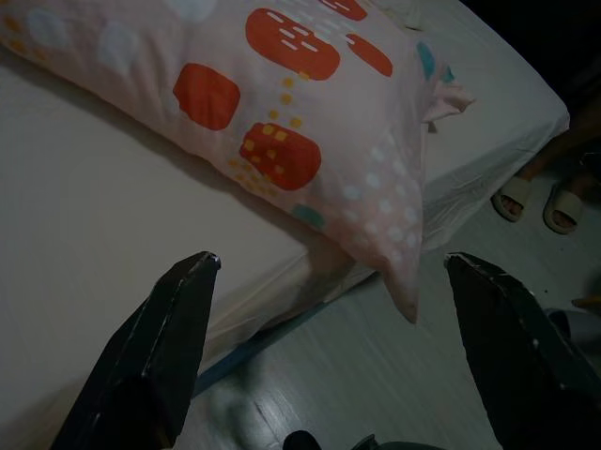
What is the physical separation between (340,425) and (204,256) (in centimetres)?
79.0

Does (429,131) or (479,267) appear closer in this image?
(479,267)

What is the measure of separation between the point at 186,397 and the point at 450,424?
3.053ft

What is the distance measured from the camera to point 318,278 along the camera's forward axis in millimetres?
462

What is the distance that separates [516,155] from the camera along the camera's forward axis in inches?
34.41

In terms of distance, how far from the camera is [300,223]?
427 millimetres

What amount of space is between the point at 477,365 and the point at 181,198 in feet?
1.19

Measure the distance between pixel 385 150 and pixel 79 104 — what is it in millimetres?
339

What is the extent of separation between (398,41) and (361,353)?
2.125 ft

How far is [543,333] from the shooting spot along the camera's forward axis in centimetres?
7.5

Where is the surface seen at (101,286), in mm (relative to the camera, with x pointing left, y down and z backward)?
(182, 55, -343)

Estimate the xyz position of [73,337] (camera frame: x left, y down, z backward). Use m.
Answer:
(0.193, 0.095, -0.317)

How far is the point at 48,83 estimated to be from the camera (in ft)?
1.39

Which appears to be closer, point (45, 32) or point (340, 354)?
point (45, 32)

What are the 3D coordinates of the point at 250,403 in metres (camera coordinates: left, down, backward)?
(0.107, 0.356, -0.757)

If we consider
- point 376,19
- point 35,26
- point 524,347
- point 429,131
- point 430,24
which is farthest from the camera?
point 430,24

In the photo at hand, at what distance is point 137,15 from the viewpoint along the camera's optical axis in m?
0.35

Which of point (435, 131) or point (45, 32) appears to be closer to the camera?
point (45, 32)

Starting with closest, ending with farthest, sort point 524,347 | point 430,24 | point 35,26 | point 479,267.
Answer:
point 524,347
point 479,267
point 35,26
point 430,24

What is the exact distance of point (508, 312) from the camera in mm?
81

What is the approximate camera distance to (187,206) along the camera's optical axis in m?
0.40

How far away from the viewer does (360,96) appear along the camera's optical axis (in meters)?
0.38

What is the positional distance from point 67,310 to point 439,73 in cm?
56.3
